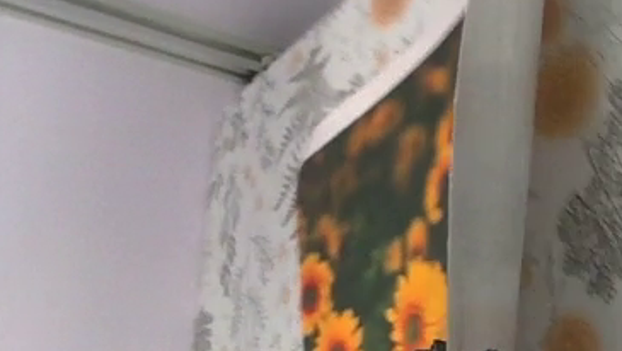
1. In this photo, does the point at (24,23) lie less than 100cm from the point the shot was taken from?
Yes
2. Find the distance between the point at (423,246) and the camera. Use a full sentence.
Looking through the camera, the point at (423,246) is about 36.0cm away.
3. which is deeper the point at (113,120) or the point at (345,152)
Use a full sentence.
Of the point at (113,120) and the point at (345,152), the one sitting further away is the point at (113,120).
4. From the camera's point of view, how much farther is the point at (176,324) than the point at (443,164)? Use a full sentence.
How much farther the point at (176,324) is than the point at (443,164) from the camera: 24.6cm.
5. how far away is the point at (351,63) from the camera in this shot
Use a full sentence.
The point at (351,63) has a depth from the camera of 46.5cm.
